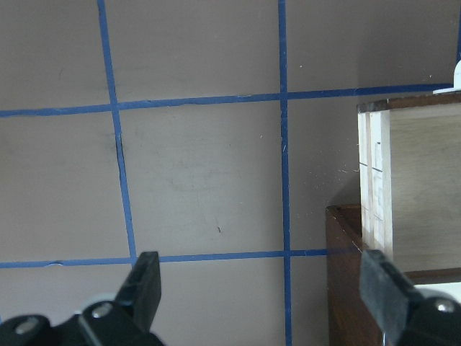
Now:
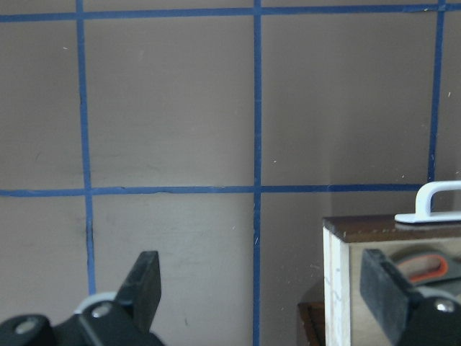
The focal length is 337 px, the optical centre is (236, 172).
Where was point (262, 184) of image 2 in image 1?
[288, 90]
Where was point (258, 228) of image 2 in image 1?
[286, 135]
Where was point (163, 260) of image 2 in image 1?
[193, 172]
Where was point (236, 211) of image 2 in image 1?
[263, 119]
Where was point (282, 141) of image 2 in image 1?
[307, 44]
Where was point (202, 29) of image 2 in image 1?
out of view
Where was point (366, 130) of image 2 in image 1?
[393, 28]
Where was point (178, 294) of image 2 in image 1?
[209, 204]
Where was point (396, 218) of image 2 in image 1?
[434, 92]
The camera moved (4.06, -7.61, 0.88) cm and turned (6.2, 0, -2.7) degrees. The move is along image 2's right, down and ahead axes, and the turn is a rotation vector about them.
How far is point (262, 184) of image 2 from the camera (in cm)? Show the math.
Same point in image 1: (288, 90)
Lens distortion: small
Without the rotation = (288, 90) rotated by (-6.2, 0, 2.7) degrees = (290, 130)
Parallax in y = 130 − 184 = -54 px
Pixels from centre = 130 − 172 = -42 px
Depth = (focal length × move down − pixels from centre × move ahead) ÷ parallax = (337 × (-7.61) − (-42) × 0.88) ÷ (-54) = (-2564.57 − (-36.96)) ÷ (-54) = -2527.61 ÷ (-54) = 46.8 cm
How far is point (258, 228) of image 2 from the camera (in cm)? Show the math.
Same point in image 1: (286, 135)
Lens distortion: small
Without the rotation = (286, 135) rotated by (-6.2, 0, 2.7) degrees = (287, 174)
Parallax in y = 174 − 228 = -54 px
Pixels from centre = 174 − 172 = 2 px
Depth = (focal length × move down − pixels from centre × move ahead) ÷ parallax = (337 × (-7.61) − 2 × 0.88) ÷ (-54) = (-2564.57 − 1.76) ÷ (-54) = -2566.33 ÷ (-54) = 47.5 cm
